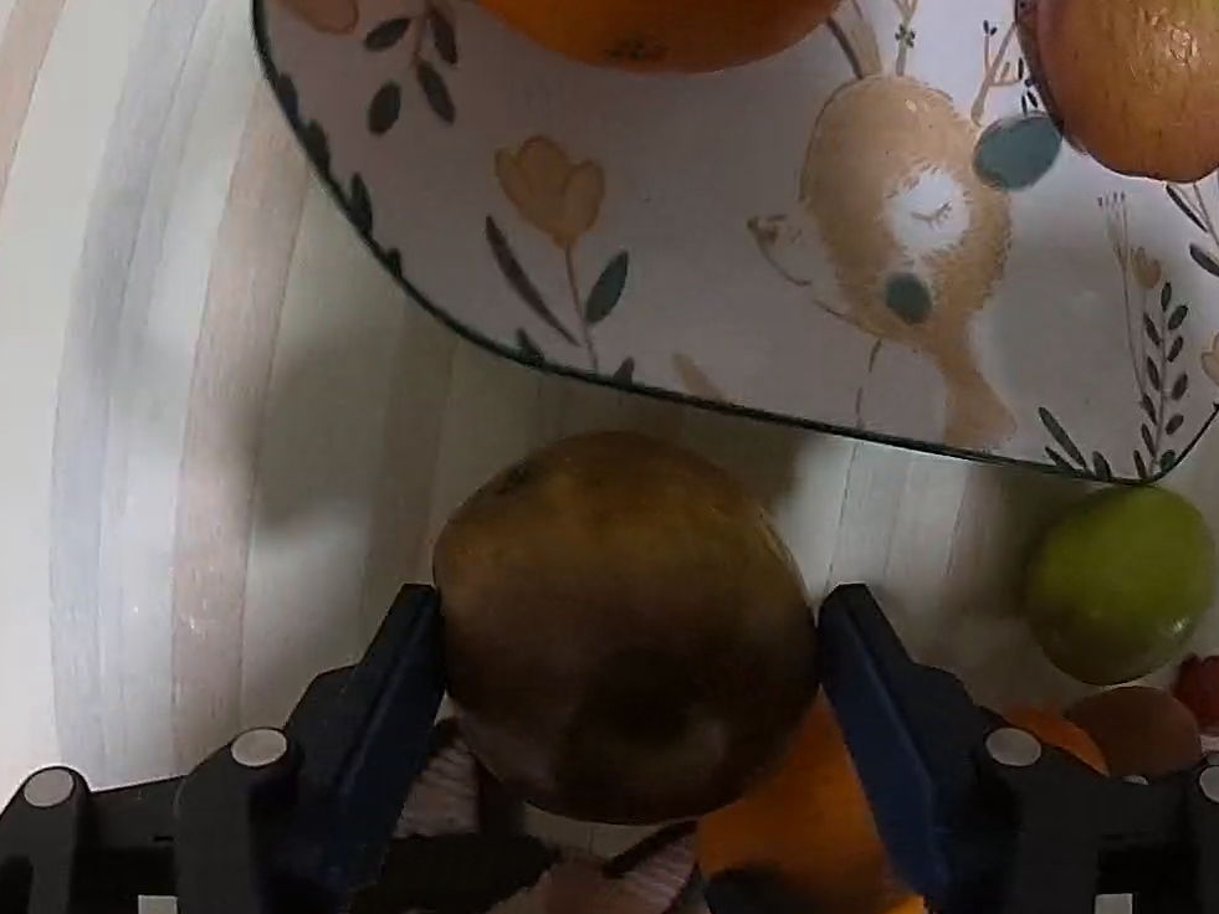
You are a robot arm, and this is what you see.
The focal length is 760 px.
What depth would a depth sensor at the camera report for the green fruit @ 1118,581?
The depth is 6.0 in.
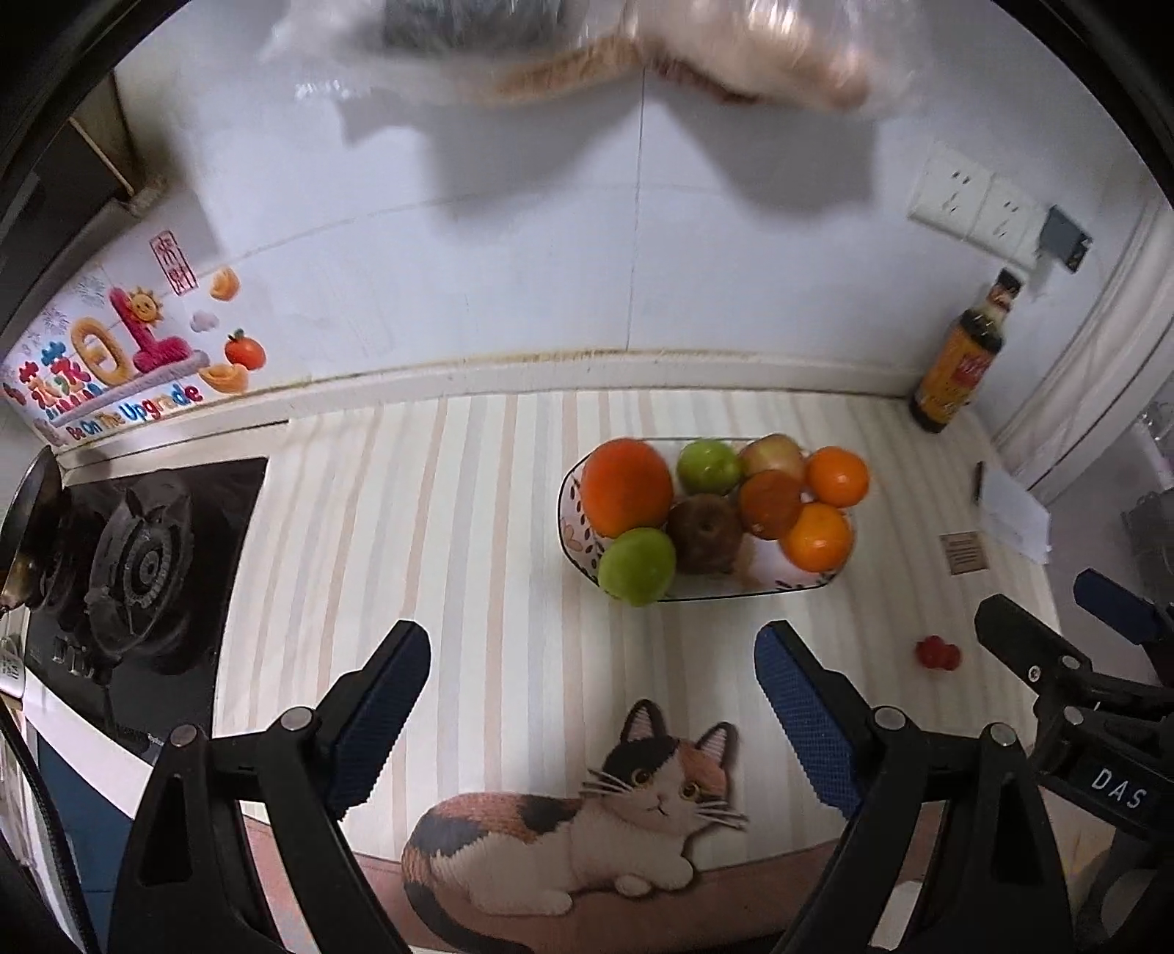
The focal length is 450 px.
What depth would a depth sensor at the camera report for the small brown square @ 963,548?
The depth is 15.1 in.
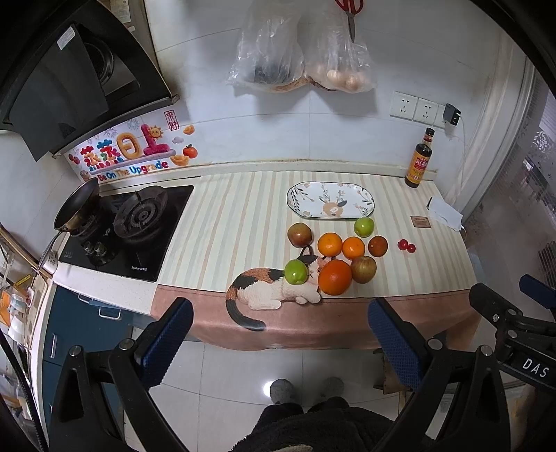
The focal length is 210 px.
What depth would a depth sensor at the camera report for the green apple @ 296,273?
The depth is 19.2 in.
